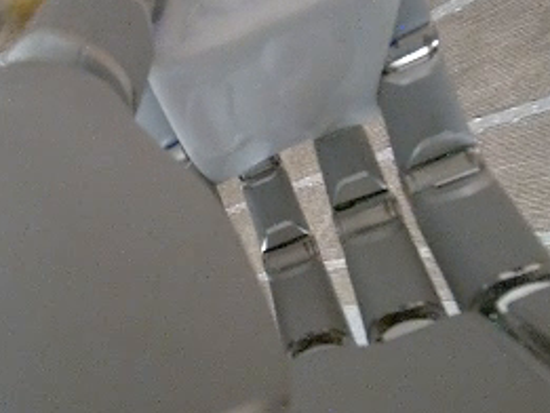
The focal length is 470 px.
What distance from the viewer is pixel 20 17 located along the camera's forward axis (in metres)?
0.457

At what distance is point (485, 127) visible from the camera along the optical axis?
0.458 m

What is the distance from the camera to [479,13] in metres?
0.445

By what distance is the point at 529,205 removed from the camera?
17.75 inches
